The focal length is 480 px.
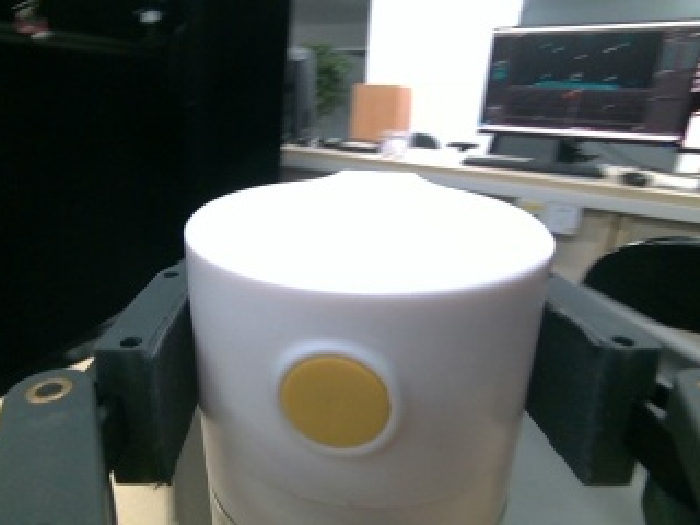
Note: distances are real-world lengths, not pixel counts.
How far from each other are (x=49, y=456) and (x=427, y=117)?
4.226 m

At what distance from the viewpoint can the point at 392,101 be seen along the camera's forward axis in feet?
13.118

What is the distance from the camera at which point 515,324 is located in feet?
0.225

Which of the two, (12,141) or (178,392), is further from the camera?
(12,141)

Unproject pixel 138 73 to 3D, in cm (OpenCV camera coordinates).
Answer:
(-55.6, -49.9, 120.6)

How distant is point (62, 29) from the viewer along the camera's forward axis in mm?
1022

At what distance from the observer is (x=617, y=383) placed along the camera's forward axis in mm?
74

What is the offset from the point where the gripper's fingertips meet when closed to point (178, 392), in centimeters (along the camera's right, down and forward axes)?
(-2.8, 1.6, -3.4)

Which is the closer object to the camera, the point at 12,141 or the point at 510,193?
the point at 12,141

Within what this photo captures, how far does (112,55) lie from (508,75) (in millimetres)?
1306

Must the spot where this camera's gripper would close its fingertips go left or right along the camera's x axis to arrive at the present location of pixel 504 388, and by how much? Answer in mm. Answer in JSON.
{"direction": "right", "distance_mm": 23}

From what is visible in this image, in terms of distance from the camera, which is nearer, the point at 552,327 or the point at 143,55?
the point at 552,327

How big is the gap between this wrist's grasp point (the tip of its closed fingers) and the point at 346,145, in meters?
1.802

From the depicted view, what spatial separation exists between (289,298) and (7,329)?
4.332 ft

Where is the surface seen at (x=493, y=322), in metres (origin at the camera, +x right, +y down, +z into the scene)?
(0.019, 0.008, 0.065)

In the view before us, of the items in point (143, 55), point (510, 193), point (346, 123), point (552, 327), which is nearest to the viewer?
point (552, 327)

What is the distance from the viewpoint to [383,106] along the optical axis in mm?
4041

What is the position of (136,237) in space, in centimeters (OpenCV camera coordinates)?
(-61.3, -7.2, 131.8)

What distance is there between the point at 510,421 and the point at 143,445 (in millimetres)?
58

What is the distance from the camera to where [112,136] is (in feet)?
3.905

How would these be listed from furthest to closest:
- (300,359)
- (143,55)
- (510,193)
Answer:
(510,193) > (143,55) > (300,359)

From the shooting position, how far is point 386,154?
1.753 m

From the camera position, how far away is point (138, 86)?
1214 millimetres

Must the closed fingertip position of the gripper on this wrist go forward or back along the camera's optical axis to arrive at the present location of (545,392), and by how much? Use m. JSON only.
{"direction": "back", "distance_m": 0.025}

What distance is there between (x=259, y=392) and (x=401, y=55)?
4356mm

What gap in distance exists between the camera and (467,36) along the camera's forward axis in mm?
3717

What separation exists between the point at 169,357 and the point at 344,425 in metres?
0.031
